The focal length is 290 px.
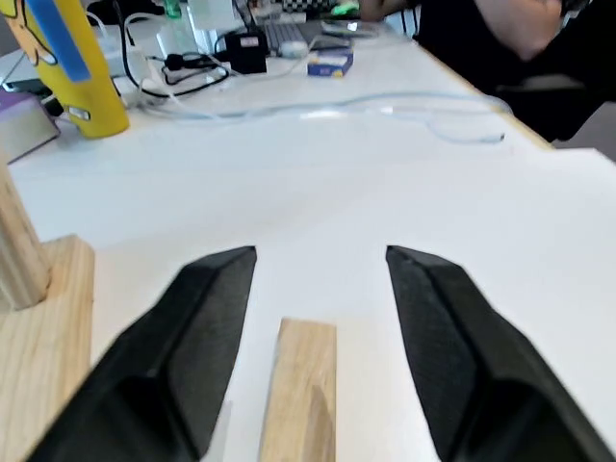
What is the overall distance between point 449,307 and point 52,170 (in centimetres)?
47.8

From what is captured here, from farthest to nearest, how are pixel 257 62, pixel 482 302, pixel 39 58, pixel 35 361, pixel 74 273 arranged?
pixel 257 62 → pixel 39 58 → pixel 74 273 → pixel 35 361 → pixel 482 302

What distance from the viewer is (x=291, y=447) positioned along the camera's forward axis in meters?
0.133

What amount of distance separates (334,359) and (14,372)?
181 mm

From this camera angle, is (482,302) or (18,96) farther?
(18,96)

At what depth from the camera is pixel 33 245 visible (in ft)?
0.617

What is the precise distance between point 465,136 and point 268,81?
0.385 m

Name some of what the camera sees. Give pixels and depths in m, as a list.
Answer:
- loose leg [300, 391]: 0.151 m

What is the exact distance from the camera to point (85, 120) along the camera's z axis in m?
0.402

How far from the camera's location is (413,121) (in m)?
0.414

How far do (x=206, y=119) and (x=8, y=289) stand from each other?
348 mm

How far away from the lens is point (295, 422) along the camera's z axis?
0.141 meters

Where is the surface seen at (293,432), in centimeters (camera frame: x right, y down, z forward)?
(-0.9, 8.8, 13.8)

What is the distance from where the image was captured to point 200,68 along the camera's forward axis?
24.18 inches

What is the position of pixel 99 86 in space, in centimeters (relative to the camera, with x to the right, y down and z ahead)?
(-28.4, -21.1, 38.7)

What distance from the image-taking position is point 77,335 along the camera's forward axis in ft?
0.606

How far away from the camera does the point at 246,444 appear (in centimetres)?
15.5

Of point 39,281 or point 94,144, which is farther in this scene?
point 94,144
